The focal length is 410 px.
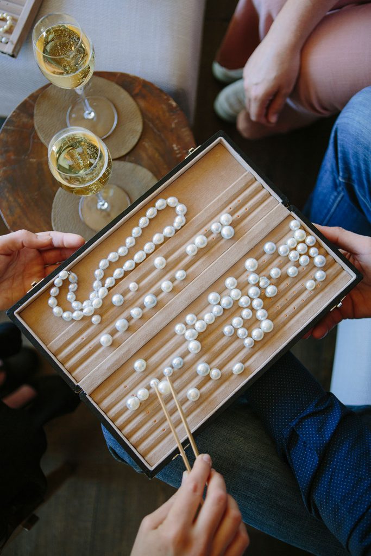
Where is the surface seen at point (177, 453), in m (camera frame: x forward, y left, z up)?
(0.59, 0.01, -0.25)

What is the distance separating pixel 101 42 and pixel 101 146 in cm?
47

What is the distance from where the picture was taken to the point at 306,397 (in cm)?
79

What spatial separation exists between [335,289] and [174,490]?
0.90 m

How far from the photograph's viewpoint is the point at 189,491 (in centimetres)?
50

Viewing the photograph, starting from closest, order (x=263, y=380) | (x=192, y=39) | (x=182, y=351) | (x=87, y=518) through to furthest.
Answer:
(x=182, y=351) < (x=263, y=380) < (x=192, y=39) < (x=87, y=518)

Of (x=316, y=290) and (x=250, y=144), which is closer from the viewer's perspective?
(x=316, y=290)

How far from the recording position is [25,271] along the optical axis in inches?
30.1

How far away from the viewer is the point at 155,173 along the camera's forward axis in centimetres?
86

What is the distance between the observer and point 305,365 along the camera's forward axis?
1270 mm

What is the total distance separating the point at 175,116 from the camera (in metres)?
0.86

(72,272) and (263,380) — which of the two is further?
(263,380)

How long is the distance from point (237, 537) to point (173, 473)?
0.95 feet

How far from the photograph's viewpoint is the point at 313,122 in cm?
137

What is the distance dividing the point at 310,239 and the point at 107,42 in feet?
2.35

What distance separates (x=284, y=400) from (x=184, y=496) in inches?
13.8

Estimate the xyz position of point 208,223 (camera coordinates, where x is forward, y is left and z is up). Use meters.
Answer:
(0.64, -0.04, 0.08)

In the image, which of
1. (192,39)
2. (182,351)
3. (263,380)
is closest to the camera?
(182,351)

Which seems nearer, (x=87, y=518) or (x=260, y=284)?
(x=260, y=284)

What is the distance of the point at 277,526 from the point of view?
31.2 inches

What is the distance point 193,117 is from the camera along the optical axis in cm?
140

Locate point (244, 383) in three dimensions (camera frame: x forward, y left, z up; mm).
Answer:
(600, -87, -156)

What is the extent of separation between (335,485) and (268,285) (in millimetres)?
389
